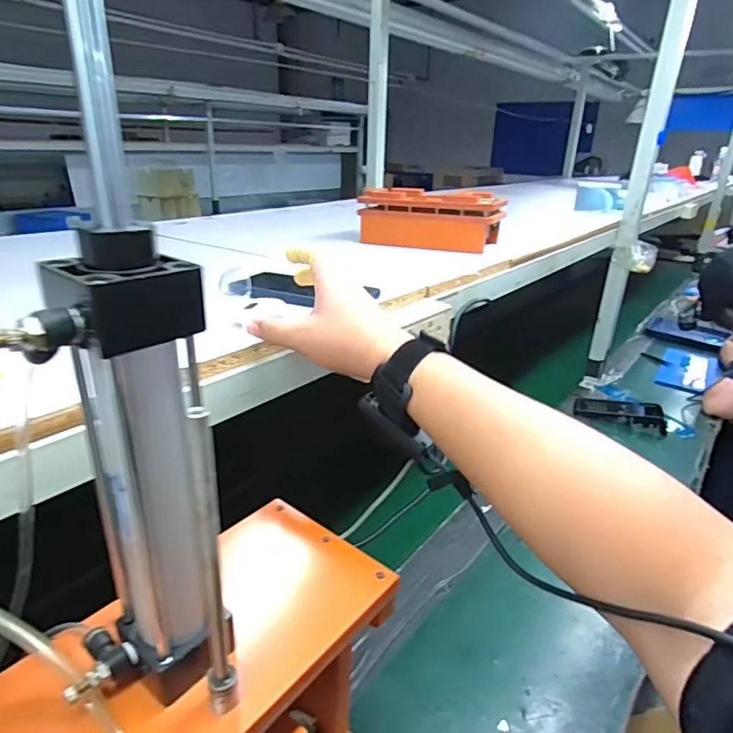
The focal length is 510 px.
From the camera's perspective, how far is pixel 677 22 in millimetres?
1173

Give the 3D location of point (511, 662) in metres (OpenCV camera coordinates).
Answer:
(0.196, 0.400, 0.692)

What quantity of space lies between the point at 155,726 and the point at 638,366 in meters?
1.81

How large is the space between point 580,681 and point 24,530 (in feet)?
2.26

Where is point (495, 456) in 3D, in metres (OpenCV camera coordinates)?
(0.085, 0.059, 0.337)

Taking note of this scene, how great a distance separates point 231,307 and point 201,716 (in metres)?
0.34

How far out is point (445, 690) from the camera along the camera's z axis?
64.4 centimetres

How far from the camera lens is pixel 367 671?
0.65 m

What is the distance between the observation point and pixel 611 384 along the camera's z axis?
1532mm

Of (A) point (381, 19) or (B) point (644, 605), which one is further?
(A) point (381, 19)

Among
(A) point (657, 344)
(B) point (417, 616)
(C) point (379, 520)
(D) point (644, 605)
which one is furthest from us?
(A) point (657, 344)

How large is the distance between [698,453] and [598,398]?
0.870 feet

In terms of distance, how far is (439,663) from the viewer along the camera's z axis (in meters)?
0.68

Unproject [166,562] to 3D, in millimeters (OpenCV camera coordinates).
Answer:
(-93, 92, 239)

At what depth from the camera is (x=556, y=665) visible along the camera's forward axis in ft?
2.27

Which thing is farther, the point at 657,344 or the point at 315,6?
the point at 657,344

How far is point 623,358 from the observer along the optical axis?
178.6 cm

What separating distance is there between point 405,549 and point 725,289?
4.186 ft

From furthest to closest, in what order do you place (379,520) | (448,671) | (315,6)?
(315,6), (448,671), (379,520)

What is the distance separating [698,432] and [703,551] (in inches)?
50.89

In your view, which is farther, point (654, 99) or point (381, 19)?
point (381, 19)

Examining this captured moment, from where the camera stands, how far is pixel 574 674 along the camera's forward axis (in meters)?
0.68

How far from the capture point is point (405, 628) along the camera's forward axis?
72.1cm
